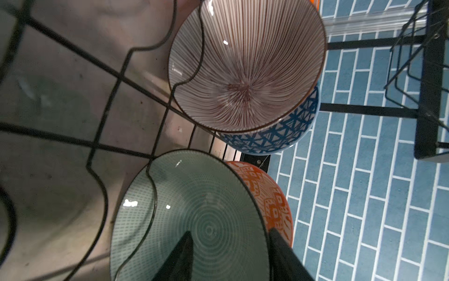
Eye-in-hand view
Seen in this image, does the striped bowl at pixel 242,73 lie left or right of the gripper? right
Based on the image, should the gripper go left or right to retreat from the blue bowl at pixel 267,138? left
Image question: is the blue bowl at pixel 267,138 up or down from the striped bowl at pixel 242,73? down
